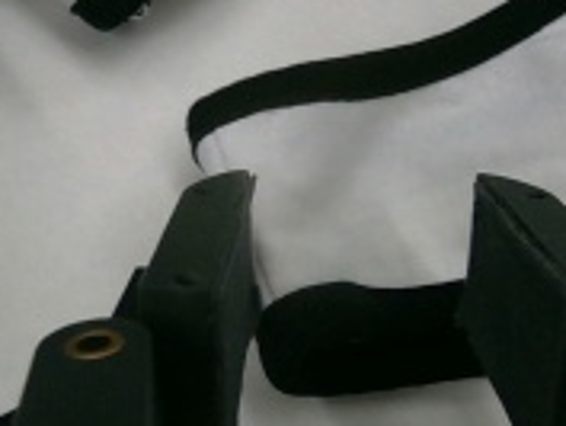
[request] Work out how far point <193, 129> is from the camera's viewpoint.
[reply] 0.139 m.
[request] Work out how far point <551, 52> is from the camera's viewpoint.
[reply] 0.151 m.
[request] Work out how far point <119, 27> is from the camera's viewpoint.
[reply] 0.151 m.
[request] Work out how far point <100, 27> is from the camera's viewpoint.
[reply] 0.144 m.
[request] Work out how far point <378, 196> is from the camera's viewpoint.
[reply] 0.136 m.
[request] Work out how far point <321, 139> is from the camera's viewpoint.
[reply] 0.140 m.
